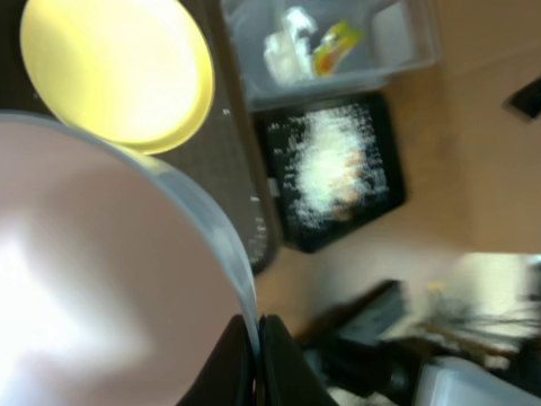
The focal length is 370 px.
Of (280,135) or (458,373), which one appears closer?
(458,373)

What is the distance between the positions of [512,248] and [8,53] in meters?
0.940

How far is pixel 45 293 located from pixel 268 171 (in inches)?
13.48

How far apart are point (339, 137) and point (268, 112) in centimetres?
14.4

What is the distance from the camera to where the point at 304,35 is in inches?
19.08

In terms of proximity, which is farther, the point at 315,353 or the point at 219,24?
the point at 315,353

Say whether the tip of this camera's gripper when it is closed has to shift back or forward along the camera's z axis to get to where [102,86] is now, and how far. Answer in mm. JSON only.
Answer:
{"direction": "forward", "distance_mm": 248}

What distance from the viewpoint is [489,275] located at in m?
2.766

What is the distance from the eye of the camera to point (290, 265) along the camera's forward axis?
0.489m

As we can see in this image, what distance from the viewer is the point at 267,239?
0.461 m

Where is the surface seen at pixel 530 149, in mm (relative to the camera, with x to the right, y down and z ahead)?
(514, -106, 749)

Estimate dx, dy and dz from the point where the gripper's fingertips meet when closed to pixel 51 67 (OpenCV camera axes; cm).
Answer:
(-19.0, -15.5, 21.9)

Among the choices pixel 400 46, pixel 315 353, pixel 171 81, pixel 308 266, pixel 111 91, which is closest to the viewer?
pixel 111 91

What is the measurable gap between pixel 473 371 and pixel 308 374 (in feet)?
1.267

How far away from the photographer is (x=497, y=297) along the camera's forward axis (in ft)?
9.239

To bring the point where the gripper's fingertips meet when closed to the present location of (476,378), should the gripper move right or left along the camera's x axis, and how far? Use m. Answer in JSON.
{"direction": "right", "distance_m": 0.200}

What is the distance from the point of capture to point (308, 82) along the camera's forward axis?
494 millimetres

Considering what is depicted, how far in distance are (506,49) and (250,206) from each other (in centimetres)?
63.8

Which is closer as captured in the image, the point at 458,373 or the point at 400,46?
the point at 458,373

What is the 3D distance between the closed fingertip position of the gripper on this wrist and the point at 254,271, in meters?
0.350

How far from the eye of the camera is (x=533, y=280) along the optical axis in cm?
319.3

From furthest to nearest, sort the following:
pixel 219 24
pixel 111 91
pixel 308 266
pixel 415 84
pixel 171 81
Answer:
pixel 415 84 > pixel 308 266 > pixel 219 24 > pixel 171 81 > pixel 111 91

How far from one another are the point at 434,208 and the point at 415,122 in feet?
0.571

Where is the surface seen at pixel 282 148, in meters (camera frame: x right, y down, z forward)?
(0.015, -0.073, 0.490)

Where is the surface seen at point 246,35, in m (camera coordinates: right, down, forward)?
(-0.031, -0.210, 0.458)

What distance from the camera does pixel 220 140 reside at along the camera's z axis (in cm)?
42.8

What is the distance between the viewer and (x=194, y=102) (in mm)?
403
